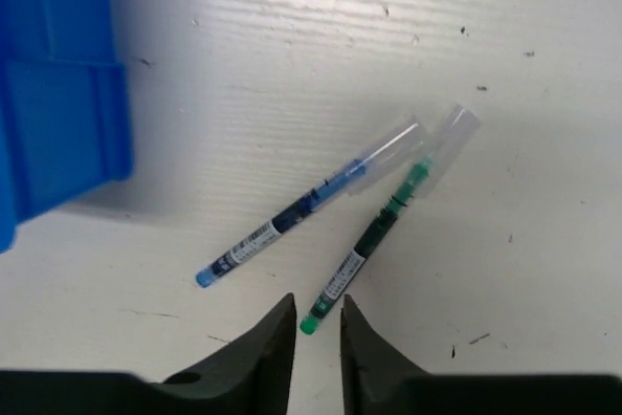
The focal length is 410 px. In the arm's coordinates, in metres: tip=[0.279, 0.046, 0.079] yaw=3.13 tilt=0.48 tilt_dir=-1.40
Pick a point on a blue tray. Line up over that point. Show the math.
Blue tray: at (64, 94)
Going straight down, the gripper lands at: (336, 236)
Error right in the picture ≈ -0.097 m
Error up in the picture ≈ 0.070 m
Picture right, in the arm's axes = (cos(yaw), sin(yaw)) = (cos(3.13), sin(3.13)) = (-1.000, 0.012)
Picture up, in the arm's axes = (-sin(yaw), cos(yaw)) = (-0.012, -1.000)
Move = error right * picture right + error up * picture up = -0.097 * (-1.000, 0.012) + 0.070 * (-0.012, -1.000) = (0.096, -0.071) m
New position = tip + move = (0.279, 0.046) + (0.096, -0.071) = (0.375, -0.025) m
Distance to move = sqrt(0.096^2 + (-0.071)^2) = 0.119 m
Lined up already (within 0.02 m)? 0.119 >= 0.02, so no
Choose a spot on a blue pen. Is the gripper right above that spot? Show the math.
Blue pen: at (399, 146)
Going straight down, the gripper lands at: (336, 236)
Error right in the picture ≈ 0.029 m
Error up in the picture ≈ 0.046 m
Picture right, in the arm's axes = (cos(yaw), sin(yaw)) = (cos(3.13), sin(3.13)) = (-1.000, 0.012)
Picture up, in the arm's axes = (-sin(yaw), cos(yaw)) = (-0.012, -1.000)
Move = error right * picture right + error up * picture up = 0.029 * (-1.000, 0.012) + 0.046 * (-0.012, -1.000) = (-0.030, -0.046) m
New position = tip + move = (0.279, 0.046) + (-0.030, -0.046) = (0.249, 0.000) m
Distance to move = sqrt((-0.030)^2 + (-0.046)^2) = 0.055 m
Lined up (within 0.02 m)? 0.055 >= 0.02, so no
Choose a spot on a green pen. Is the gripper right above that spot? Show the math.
Green pen: at (459, 126)
Going straight down, the gripper lands at: (336, 236)
Error right in the picture ≈ 0.055 m
Error up in the picture ≈ 0.056 m
Picture right, in the arm's axes = (cos(yaw), sin(yaw)) = (cos(3.13), sin(3.13)) = (-1.000, 0.012)
Picture up, in the arm's axes = (-sin(yaw), cos(yaw)) = (-0.012, -1.000)
Move = error right * picture right + error up * picture up = 0.055 * (-1.000, 0.012) + 0.056 * (-0.012, -1.000) = (-0.056, -0.055) m
New position = tip + move = (0.279, 0.046) + (-0.056, -0.055) = (0.223, -0.009) m
Distance to move = sqrt((-0.056)^2 + (-0.055)^2) = 0.078 m
Lined up (within 0.02 m)? 0.078 >= 0.02, so no
